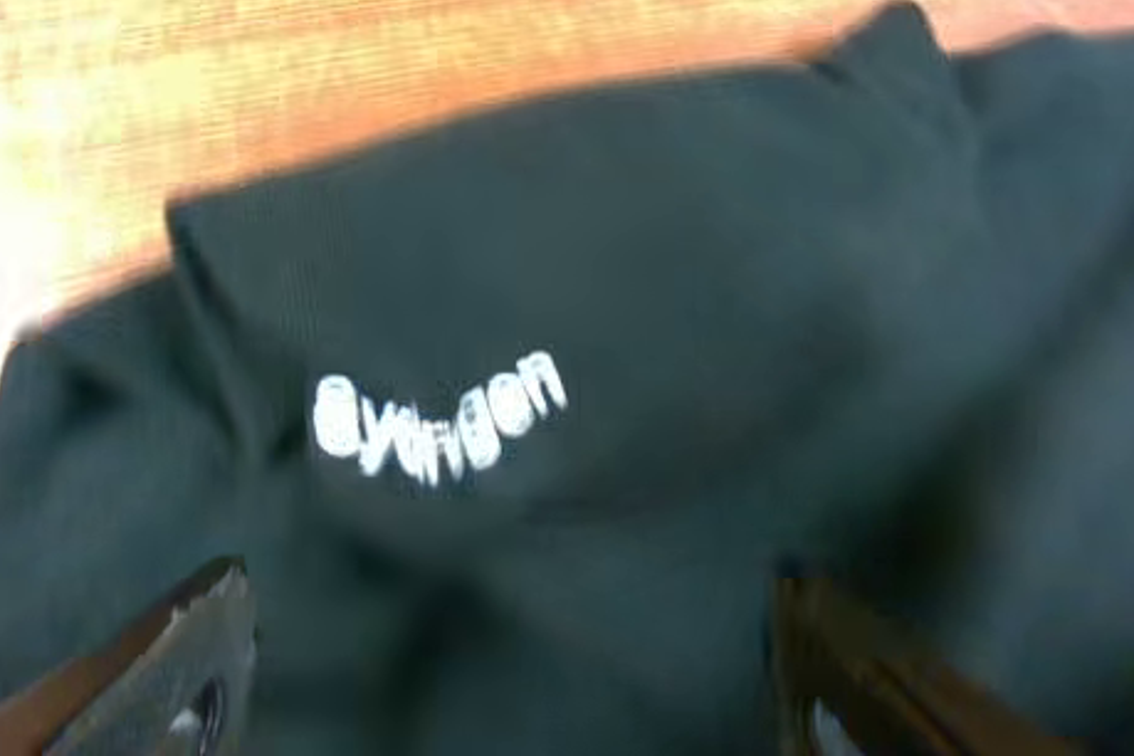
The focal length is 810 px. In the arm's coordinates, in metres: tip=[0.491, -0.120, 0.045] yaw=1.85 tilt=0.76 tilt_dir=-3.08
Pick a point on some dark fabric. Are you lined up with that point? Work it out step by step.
Dark fabric: at (898, 275)
Spot straight below the gripper: (455, 579)
Gap right in the picture ~ 0.096 m
Gap up in the picture ~ 0.064 m
Picture right, in the arm's axes = (cos(yaw), sin(yaw)) = (cos(1.85), sin(1.85)) = (-0.276, 0.961)
Picture up, in the arm's axes = (-sin(yaw), cos(yaw)) = (-0.961, -0.276)
Move = gap right * picture right + gap up * picture up = 0.096 * (-0.276, 0.961) + 0.064 * (-0.961, -0.276) = (-0.088, 0.075) m
Goal = tip + move = (0.491, -0.120) + (-0.088, 0.075) = (0.403, -0.045) m
Distance to move = sqrt((-0.088)**2 + 0.075**2) = 0.116 m
Lined up (within 0.02 m)? 0.116 >= 0.02, so no
